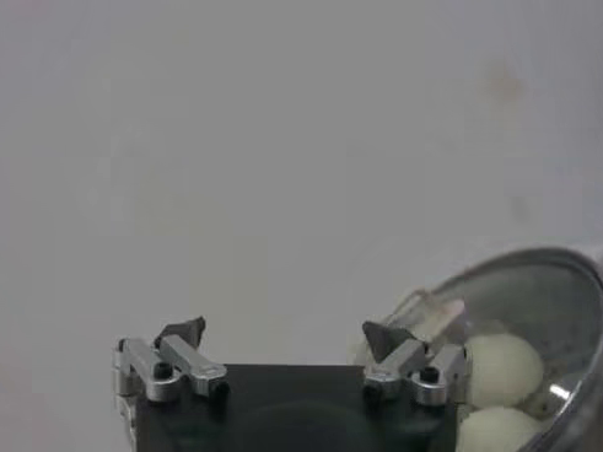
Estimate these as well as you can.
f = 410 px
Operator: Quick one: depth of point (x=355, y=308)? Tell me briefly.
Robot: 0.688 m, roughly.
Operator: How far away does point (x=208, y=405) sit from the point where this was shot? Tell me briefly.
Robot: Around 0.144 m.
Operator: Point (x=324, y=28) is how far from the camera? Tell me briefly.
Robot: About 0.702 m from the camera.
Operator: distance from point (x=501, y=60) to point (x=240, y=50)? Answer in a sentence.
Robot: They're about 0.456 m apart.
